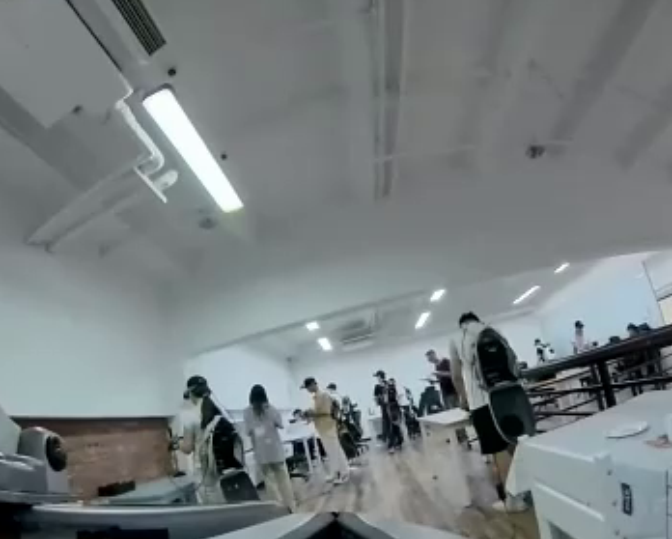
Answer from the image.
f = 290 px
* **the surface at (431, 516)–the surface at (570, 140) distance:** 4.5 m.
* **which nearer the surface at (458, 346) or the surface at (120, 312):** The surface at (458, 346).
* **3D distance between the surface at (375, 302) and the surface at (335, 474):** 2.4 m.
* **distant one of the surface at (431, 516), the surface at (375, 302):** The surface at (375, 302).
